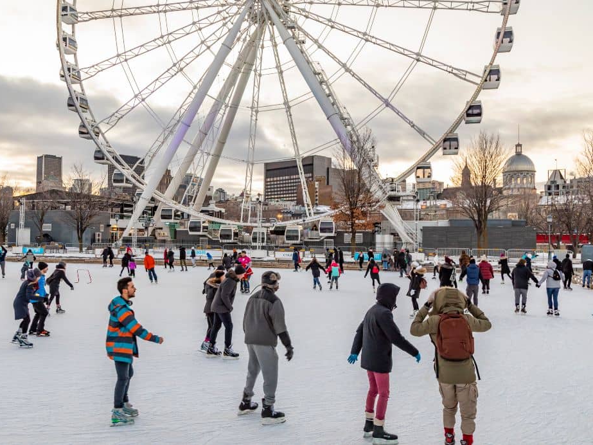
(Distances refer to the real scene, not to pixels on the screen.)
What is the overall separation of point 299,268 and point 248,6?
57.0 feet

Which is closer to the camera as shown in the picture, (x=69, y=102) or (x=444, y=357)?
(x=444, y=357)

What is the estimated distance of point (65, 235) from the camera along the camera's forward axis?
61.3 m

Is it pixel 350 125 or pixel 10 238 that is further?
pixel 10 238

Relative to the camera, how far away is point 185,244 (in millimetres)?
45504

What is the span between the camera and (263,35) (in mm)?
37248

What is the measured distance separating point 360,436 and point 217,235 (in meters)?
42.2

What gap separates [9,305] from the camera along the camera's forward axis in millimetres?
15315

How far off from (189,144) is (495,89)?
2016 centimetres

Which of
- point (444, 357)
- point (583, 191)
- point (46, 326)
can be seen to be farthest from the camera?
point (583, 191)

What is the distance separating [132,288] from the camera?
5.95 m

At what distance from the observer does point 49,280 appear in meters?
12.7

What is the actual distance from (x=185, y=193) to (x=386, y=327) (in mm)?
38278

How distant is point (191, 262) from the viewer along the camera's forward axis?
118 feet

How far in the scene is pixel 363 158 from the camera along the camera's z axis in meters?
38.9

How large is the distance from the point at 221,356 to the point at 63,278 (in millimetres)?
6408

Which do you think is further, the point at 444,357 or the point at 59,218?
the point at 59,218

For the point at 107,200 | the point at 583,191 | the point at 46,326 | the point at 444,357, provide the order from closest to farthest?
the point at 444,357, the point at 46,326, the point at 583,191, the point at 107,200

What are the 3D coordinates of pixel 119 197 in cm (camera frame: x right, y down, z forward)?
(-2379, -333, 7273)

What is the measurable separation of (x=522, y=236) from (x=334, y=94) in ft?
65.9

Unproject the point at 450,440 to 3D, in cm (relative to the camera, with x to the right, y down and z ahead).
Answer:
(143, 204, 509)

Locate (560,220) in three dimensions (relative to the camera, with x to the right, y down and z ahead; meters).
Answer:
(26.13, -0.16, 54.21)

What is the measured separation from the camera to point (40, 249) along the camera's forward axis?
142ft
